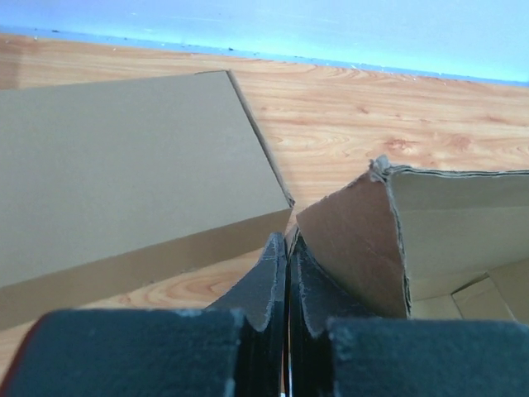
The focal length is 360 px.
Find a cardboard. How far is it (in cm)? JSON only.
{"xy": [113, 188], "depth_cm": 29.4}
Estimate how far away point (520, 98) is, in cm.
65.2
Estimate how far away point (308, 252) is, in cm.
12.2
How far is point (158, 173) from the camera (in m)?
0.312
